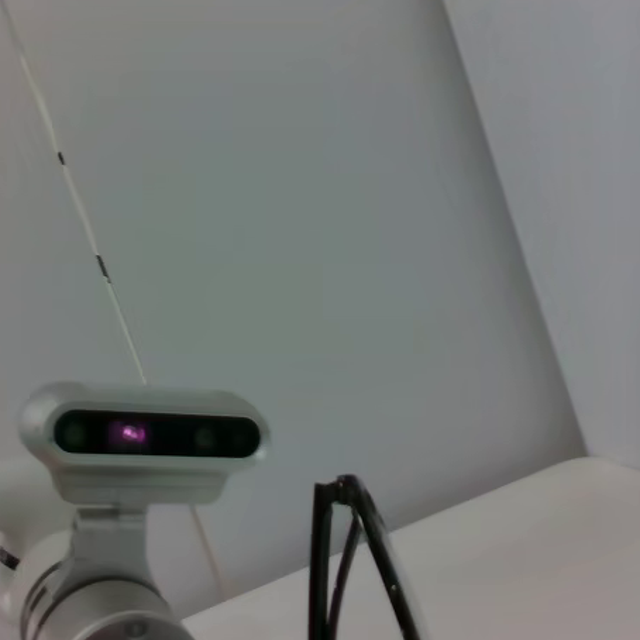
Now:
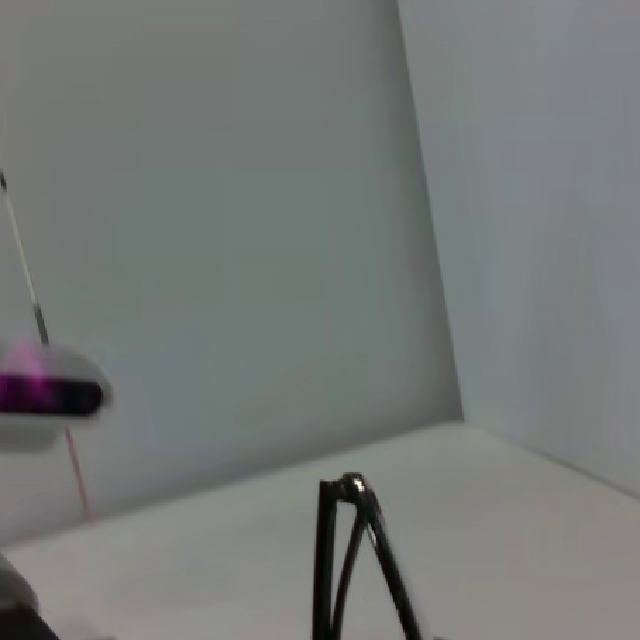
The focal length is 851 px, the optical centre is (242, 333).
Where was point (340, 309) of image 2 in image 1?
[448, 354]
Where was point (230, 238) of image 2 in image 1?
[331, 298]
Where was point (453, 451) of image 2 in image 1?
[585, 486]
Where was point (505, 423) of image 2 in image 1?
[636, 452]
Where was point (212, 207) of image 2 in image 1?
[310, 271]
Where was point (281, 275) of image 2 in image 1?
[385, 327]
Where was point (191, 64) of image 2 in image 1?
[275, 139]
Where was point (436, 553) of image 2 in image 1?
[583, 594]
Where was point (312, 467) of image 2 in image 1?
[440, 515]
